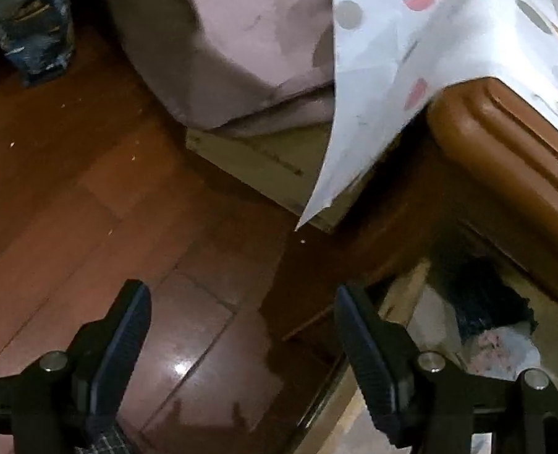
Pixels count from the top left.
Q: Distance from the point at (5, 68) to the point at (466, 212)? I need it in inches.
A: I get 35.7 inches.
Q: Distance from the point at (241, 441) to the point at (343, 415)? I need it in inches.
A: I get 13.5 inches.
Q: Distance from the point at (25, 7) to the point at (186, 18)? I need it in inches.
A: I get 13.1 inches.
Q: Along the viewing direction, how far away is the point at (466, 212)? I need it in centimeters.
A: Roughly 18.9 centimeters.
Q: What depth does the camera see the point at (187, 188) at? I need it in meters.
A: Somewhere near 0.619 meters.
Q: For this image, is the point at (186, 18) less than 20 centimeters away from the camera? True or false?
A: False
